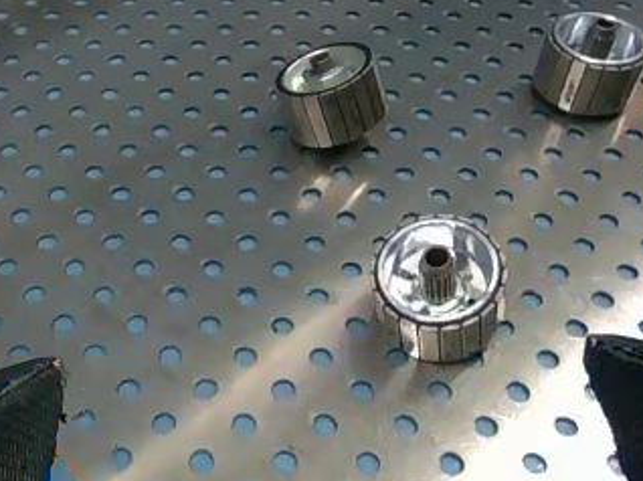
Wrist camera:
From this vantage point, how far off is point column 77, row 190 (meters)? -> 0.291
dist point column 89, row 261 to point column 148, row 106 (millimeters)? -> 85
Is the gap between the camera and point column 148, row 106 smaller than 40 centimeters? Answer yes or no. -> Yes.
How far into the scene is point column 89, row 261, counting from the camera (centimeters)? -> 26.8
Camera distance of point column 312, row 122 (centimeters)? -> 29.9
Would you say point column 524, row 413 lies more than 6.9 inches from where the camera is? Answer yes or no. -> Yes.
